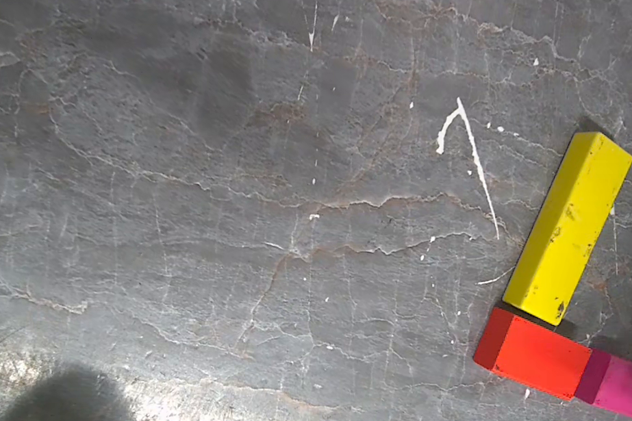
- required jaw opening for the yellow block at (583, 192): 3.1 centimeters.
